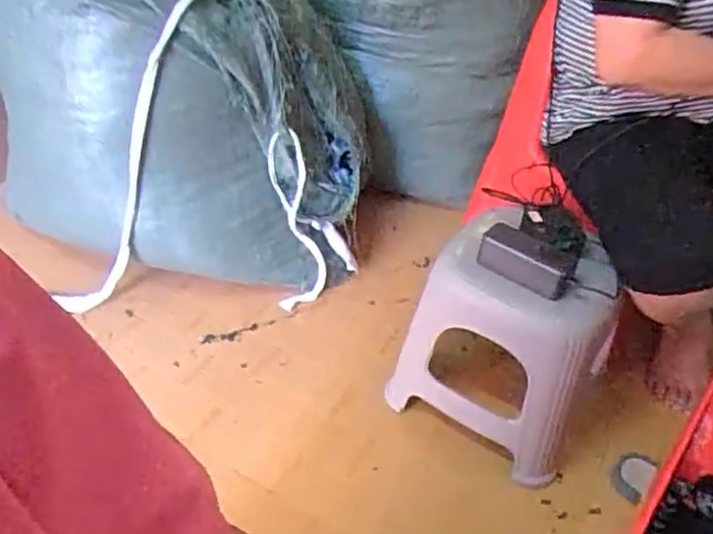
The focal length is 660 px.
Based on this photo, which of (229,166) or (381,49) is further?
(381,49)

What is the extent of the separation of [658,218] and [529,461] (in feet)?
1.736

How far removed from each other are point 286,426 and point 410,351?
0.824 feet

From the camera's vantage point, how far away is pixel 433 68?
160.2cm

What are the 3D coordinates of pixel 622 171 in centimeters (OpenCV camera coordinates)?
(48.0, -17.2, 119.0)

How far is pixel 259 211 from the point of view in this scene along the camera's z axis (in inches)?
51.06

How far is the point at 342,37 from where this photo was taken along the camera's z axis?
5.422 ft

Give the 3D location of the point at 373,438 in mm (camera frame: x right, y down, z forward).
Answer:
(29, 292, 1122)

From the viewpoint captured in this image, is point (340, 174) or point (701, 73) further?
point (340, 174)

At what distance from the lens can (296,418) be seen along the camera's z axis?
115.8 cm

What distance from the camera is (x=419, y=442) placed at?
113.0cm

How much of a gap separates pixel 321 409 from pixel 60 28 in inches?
30.83

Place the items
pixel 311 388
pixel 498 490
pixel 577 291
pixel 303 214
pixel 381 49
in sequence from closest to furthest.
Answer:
pixel 577 291
pixel 498 490
pixel 311 388
pixel 303 214
pixel 381 49

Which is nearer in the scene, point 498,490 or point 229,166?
point 498,490

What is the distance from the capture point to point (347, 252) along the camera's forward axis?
1439mm

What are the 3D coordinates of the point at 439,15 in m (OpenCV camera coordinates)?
(0.192, -0.582, 1.531)

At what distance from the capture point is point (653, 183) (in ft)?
3.921

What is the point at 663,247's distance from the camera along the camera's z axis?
50.45 inches

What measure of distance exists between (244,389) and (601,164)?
766mm

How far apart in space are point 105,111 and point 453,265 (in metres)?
0.654

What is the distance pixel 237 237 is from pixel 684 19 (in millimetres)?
847

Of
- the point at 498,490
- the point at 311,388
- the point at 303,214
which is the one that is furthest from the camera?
the point at 303,214

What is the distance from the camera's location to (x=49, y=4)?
3.567 feet
